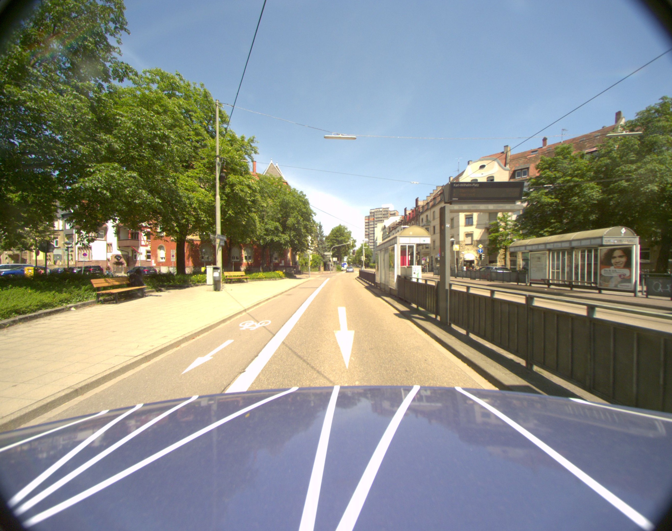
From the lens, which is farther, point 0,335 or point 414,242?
point 414,242

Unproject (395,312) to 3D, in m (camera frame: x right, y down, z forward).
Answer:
(1.91, 1.47, 7.78)

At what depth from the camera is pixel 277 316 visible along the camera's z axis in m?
7.77

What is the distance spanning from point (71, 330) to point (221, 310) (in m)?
3.46

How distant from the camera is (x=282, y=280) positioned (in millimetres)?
23791

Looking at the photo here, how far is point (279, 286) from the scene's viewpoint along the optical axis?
17.2 metres

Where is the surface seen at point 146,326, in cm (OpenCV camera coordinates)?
(-487, 148, 602)

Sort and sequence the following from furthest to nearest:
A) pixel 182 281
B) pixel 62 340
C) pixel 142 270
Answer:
pixel 142 270 > pixel 182 281 > pixel 62 340

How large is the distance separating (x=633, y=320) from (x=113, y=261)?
208ft

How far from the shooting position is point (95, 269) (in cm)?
3790

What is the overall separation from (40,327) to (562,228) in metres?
31.4

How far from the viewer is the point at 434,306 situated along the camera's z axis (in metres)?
5.86

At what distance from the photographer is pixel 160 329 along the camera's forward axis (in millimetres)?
5791

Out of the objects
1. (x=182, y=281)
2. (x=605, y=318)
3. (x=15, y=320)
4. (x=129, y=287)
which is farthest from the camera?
(x=182, y=281)

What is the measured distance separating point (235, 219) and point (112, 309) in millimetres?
12862

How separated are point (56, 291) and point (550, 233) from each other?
34.3 metres

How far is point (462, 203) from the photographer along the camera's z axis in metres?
5.14

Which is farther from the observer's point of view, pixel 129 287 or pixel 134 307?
pixel 129 287

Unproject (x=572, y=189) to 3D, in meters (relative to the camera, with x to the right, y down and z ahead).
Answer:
(22.30, -7.44, 22.42)

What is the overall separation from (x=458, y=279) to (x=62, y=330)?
25707 mm

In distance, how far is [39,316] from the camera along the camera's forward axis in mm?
6077

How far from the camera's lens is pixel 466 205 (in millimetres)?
5164
